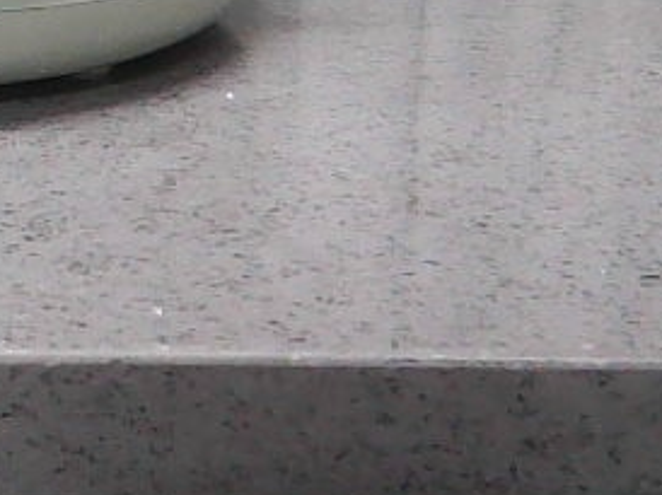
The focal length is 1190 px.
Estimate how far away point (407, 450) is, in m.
0.259
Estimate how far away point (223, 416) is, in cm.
25.7
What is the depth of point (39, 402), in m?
0.256
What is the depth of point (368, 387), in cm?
25.3
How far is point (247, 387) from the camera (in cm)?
25.4
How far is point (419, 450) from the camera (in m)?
0.259
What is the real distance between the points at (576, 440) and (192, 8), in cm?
19.0
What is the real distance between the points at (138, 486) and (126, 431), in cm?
1.5
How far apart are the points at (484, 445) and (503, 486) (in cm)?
1.2
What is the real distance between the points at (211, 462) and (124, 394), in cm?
2.6
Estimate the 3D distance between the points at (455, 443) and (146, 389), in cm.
6.8
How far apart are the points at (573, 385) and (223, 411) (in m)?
0.075
